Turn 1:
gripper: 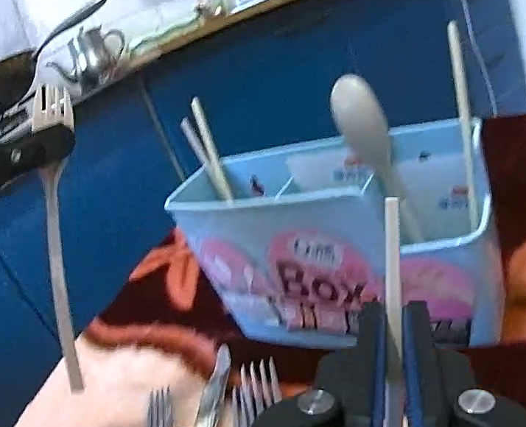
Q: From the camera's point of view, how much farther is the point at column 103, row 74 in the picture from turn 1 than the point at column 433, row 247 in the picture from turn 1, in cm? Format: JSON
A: {"estimate_cm": 90.7}
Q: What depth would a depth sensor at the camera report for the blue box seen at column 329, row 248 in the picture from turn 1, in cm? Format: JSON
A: {"estimate_cm": 22.5}
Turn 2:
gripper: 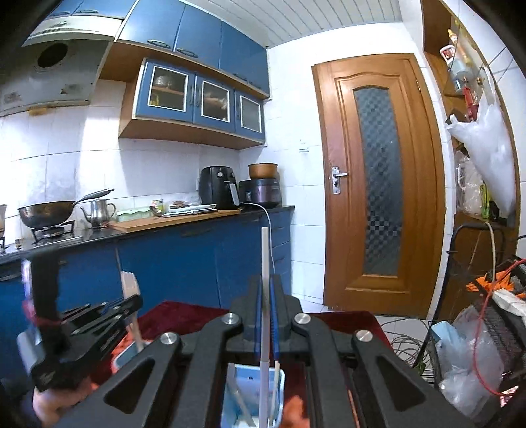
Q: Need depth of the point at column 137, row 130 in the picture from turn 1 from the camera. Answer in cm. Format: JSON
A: {"estimate_cm": 79.4}
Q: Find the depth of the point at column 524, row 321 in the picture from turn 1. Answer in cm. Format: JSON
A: {"estimate_cm": 23.5}
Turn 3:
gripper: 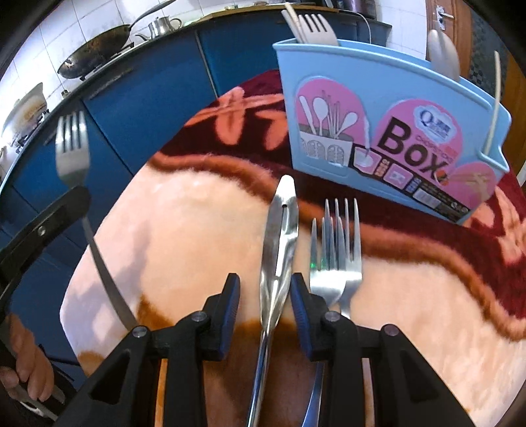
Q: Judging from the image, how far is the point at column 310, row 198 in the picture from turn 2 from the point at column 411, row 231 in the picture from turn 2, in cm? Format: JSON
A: {"estimate_cm": 77.0}
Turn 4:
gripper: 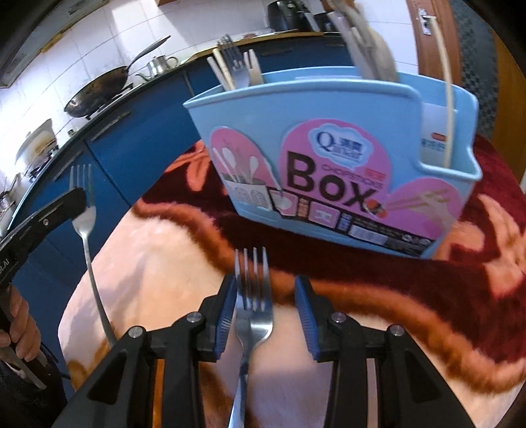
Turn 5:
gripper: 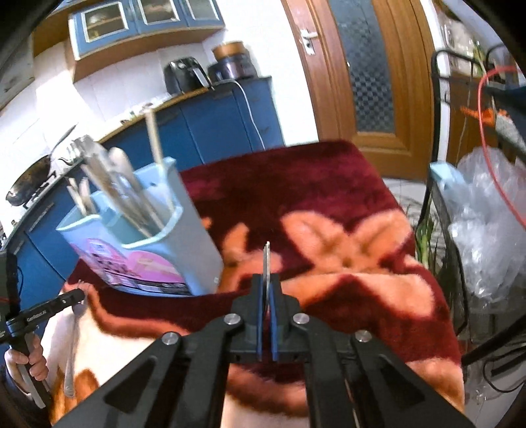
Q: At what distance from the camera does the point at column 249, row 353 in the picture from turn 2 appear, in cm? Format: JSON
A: {"estimate_cm": 6.5}
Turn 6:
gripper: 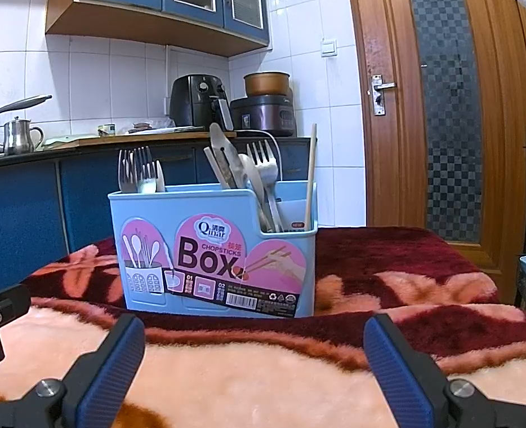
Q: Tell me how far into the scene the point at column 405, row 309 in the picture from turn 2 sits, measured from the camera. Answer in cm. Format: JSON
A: {"estimate_cm": 108.5}
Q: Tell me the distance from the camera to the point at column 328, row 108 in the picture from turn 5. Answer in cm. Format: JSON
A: {"estimate_cm": 104.5}
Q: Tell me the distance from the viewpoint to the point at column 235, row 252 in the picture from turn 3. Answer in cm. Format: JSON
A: {"estimate_cm": 14.1}
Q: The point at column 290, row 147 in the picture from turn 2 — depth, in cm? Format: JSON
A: {"estimate_cm": 146.7}
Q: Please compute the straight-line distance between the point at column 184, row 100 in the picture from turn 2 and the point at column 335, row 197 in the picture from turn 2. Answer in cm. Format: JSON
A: {"estimate_cm": 111.1}
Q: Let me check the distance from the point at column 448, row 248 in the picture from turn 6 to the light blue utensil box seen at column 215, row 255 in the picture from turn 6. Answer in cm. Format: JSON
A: {"estimate_cm": 33.7}
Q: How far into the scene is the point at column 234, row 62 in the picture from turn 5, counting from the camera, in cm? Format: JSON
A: {"estimate_cm": 96.3}
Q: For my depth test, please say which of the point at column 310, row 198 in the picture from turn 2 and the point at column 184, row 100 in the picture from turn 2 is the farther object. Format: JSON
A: {"estimate": "point at column 310, row 198 in the picture from turn 2"}
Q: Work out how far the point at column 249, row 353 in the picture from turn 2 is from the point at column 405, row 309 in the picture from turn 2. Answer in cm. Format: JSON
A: {"estimate_cm": 152.4}
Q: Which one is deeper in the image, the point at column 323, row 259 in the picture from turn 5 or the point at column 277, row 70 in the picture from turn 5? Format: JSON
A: {"estimate": "point at column 277, row 70 in the picture from turn 5"}
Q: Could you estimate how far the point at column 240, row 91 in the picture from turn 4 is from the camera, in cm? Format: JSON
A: {"estimate_cm": 8.4}
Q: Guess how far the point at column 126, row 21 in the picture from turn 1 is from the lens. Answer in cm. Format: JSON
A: {"estimate_cm": 118.7}
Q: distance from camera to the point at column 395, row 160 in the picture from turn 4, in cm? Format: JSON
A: {"estimate_cm": 7.4}
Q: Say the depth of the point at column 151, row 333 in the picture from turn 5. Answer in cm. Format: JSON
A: {"estimate_cm": 14.9}
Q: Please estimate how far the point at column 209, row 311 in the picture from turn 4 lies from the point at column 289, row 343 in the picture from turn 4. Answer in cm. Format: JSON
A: {"estimate_cm": 5.3}
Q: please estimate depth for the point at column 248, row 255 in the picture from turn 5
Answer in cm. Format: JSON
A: {"estimate_cm": 20.6}
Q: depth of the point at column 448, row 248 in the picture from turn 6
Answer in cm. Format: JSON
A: {"estimate_cm": 43.5}
